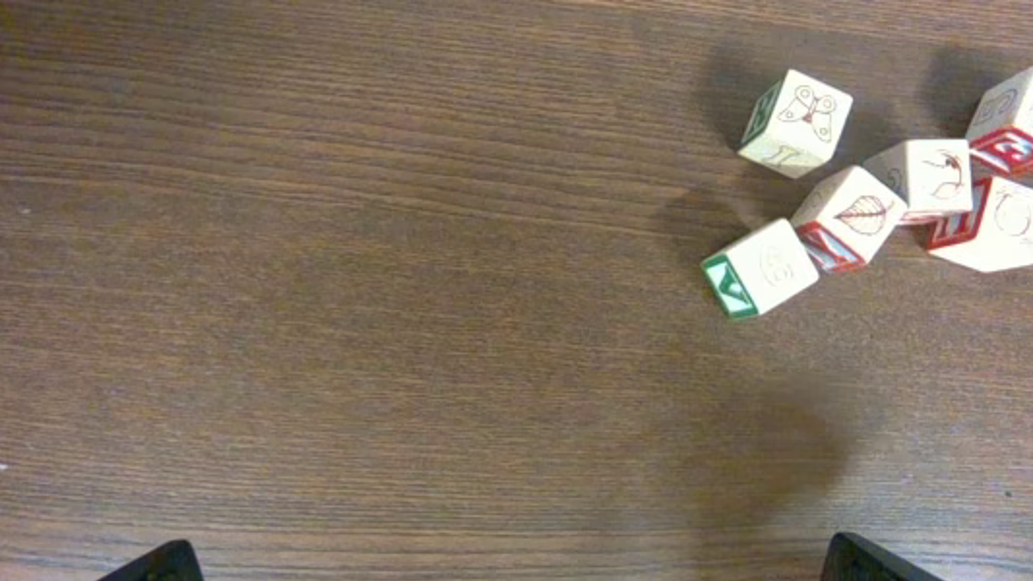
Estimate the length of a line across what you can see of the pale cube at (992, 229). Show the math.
Physical size ≈ 4.1 cm
Edge pixels: (979, 270), (1009, 180)
Apparent size = √((1009 − 979)² + (270 − 180)²) = 95 px
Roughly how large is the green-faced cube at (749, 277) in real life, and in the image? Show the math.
Physical size ≈ 3.9 cm
Edge pixels: (717, 296), (801, 248)
Apparent size = √((801 − 717)² + (296 − 248)²) = 97 px
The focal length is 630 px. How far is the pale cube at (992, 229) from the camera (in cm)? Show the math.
Depth = focal length × physical size / apparent size = 630 × 4.1 / 95 = 27.2 cm
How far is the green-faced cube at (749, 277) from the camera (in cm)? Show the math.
Depth = focal length × physical size / apparent size = 630 × 3.9 / 97 = 25.3 cm
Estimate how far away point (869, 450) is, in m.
0.290
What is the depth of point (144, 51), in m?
0.270
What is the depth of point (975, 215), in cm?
26.7
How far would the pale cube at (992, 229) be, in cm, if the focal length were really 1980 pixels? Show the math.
Depth = focal length × physical size / apparent size = 1980 × 4.1 / 95 = 85.5 cm
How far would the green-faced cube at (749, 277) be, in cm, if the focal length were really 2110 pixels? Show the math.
Depth = focal length × physical size / apparent size = 2110 × 3.9 / 97 = 84.8 cm
